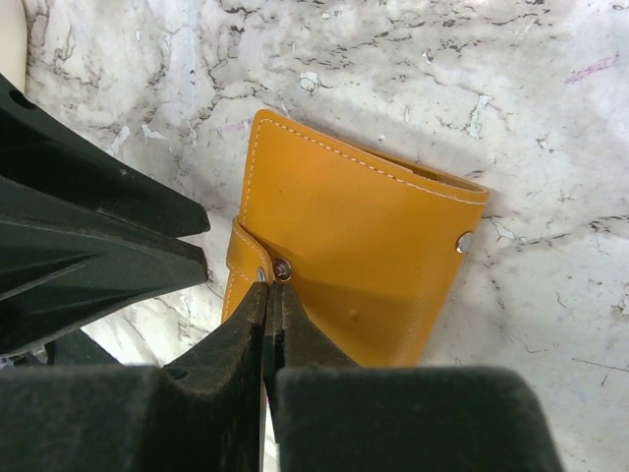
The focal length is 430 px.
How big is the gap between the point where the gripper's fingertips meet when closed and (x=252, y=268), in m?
0.017

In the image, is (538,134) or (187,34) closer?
(538,134)

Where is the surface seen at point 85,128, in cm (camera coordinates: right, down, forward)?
(-13.3, -6.2, 24.0)

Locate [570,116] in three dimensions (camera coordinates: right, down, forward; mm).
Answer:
(65, -30, 111)

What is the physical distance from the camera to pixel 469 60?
120 millimetres

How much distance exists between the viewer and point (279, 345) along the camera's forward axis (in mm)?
89

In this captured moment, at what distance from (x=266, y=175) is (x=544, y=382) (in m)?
0.110

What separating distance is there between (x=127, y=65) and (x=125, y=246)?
4.45 inches

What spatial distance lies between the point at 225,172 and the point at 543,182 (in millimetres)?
122

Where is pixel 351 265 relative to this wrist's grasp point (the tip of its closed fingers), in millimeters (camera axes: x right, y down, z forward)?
(27, -10, -8)

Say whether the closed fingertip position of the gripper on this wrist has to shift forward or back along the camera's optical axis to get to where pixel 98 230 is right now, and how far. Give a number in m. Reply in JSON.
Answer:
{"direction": "back", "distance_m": 0.018}

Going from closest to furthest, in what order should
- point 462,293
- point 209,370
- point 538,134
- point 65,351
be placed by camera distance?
point 209,370
point 538,134
point 462,293
point 65,351

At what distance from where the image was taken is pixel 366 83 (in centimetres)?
13.9

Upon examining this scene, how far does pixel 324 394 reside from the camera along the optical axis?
33 mm

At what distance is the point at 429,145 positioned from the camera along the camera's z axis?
0.132 metres

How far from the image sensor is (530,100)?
11.5cm

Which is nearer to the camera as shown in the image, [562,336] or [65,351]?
[562,336]

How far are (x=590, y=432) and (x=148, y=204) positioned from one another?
0.546 feet

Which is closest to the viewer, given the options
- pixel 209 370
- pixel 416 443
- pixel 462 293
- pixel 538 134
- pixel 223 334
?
pixel 416 443

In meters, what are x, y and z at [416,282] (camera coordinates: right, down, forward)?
(0.031, 0.014, 0.131)

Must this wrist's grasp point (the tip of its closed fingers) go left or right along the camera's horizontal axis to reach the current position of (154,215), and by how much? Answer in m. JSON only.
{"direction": "left", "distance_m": 0.049}

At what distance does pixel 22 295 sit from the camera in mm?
141

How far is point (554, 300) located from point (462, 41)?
3.05 inches

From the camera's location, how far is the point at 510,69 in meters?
0.115

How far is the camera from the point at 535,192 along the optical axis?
12.0cm

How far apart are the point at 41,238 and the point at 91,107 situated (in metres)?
0.132
